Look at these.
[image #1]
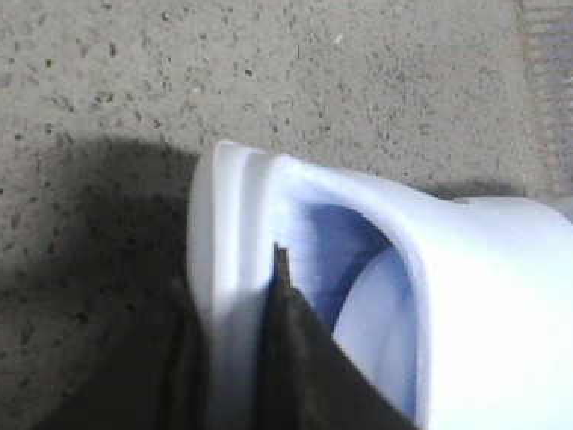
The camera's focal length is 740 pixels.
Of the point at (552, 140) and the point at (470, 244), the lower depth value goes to the point at (470, 244).
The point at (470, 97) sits 33 cm from the camera.
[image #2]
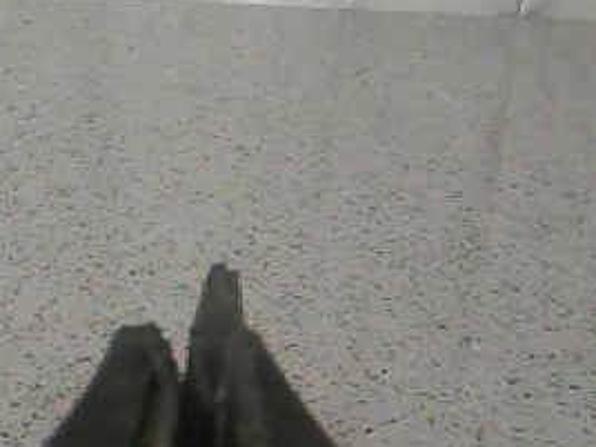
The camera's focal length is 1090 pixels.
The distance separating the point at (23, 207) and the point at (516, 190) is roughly 22 cm.
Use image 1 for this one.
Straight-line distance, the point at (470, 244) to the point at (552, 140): 27 cm.
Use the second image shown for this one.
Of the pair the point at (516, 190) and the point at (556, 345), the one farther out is the point at (516, 190).
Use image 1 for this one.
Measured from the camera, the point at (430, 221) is 17 cm away.
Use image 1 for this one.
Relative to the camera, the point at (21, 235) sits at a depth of 14 cm.
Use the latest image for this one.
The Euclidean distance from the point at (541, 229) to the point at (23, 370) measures 23 cm.
